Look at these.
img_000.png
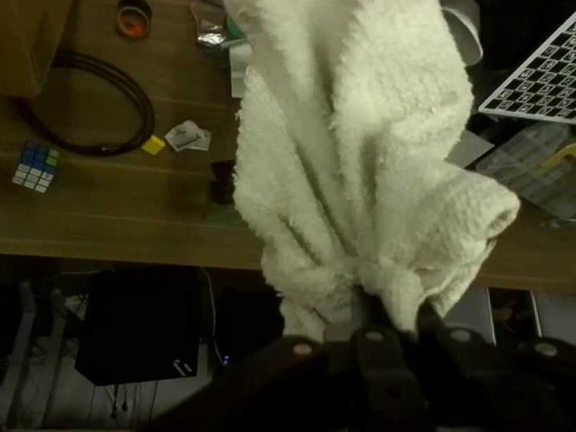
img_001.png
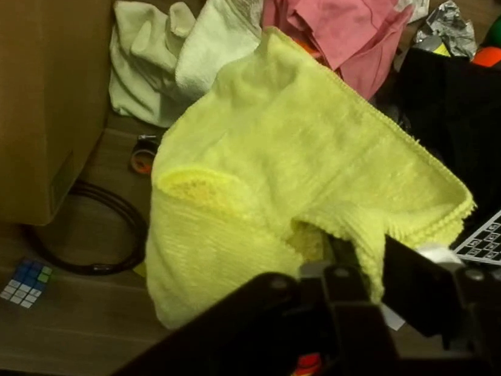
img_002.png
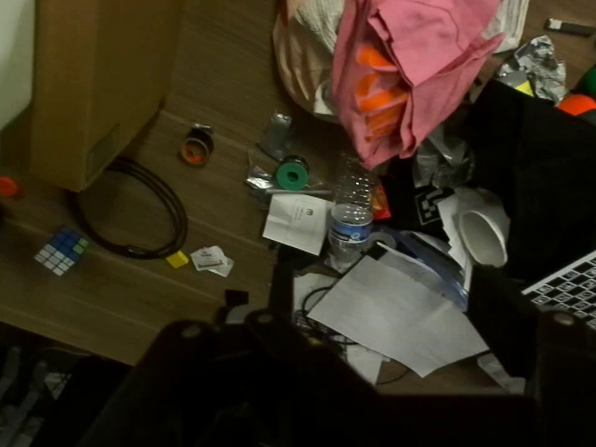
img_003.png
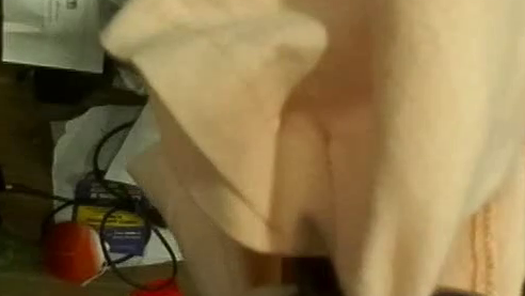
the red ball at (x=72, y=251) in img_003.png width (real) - 7 centimetres
